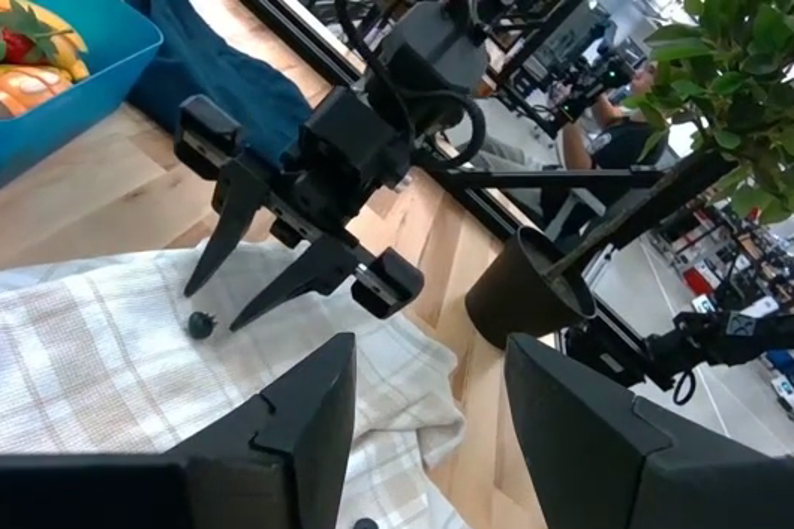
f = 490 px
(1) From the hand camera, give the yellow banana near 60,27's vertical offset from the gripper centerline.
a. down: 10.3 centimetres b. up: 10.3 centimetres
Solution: b.
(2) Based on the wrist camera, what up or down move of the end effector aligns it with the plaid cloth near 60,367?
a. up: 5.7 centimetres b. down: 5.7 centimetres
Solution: b.
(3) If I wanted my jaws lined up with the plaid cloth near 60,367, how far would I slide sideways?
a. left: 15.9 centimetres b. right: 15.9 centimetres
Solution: a.
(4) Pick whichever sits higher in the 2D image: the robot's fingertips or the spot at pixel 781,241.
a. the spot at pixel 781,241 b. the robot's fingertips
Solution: a.
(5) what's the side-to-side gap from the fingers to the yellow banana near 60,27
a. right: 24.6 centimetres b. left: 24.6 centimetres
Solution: b.
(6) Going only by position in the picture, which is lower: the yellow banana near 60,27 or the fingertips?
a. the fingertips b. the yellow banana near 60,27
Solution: a.
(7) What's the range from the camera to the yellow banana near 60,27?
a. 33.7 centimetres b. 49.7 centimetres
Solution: a.
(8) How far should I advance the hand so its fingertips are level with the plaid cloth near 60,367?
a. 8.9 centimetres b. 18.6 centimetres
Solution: a.
